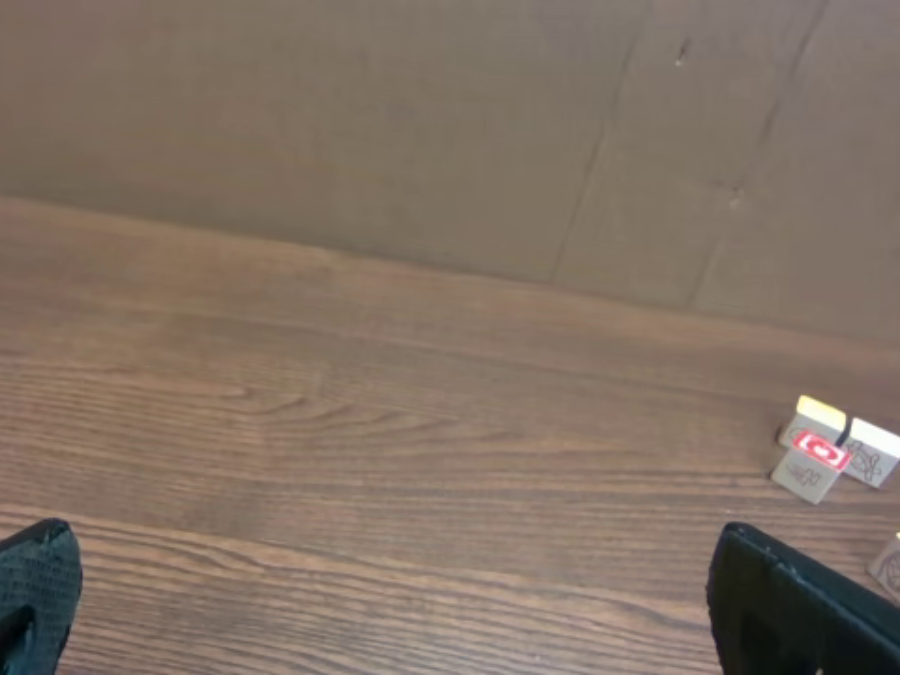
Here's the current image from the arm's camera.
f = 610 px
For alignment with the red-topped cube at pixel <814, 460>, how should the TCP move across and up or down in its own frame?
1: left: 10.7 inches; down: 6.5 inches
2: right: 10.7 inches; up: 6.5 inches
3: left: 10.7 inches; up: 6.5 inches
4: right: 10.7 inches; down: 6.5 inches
4
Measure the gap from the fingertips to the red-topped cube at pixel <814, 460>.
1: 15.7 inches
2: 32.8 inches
1
